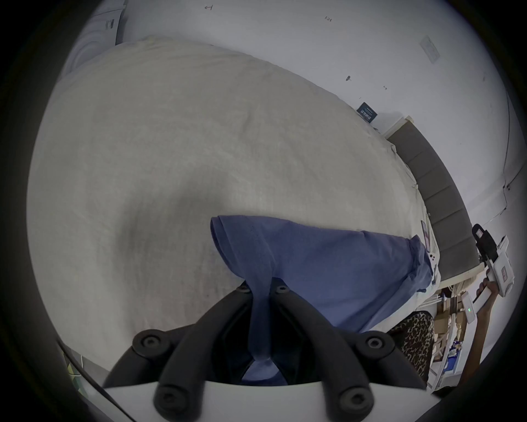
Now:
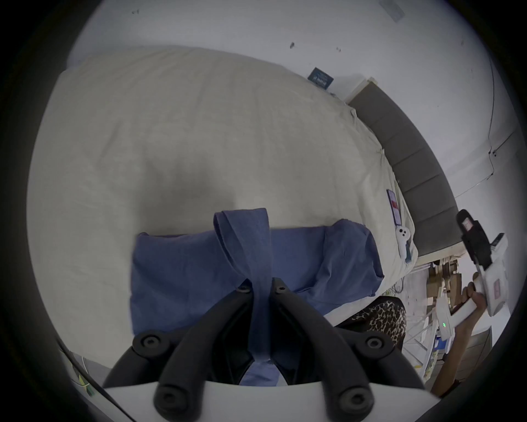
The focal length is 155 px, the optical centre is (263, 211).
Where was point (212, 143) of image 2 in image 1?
[338, 162]
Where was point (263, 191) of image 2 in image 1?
[371, 209]
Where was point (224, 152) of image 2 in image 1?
[346, 171]
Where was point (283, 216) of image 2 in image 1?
[382, 230]
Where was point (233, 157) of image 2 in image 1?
[352, 178]
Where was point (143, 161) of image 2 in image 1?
[298, 158]
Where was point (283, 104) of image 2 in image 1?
[358, 137]
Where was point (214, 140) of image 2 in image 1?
[338, 159]
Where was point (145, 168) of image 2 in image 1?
[303, 166]
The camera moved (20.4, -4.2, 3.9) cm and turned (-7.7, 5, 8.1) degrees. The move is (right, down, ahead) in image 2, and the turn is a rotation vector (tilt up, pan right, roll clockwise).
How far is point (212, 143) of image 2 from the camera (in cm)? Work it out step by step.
Same point in image 1: (338, 162)
Lens distortion: too large to triangulate
Estimated depth ≈ 24.9 cm
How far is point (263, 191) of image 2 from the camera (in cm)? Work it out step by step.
Same point in image 1: (371, 209)
Lens distortion: too large to triangulate
Estimated depth ≈ 26.2 cm
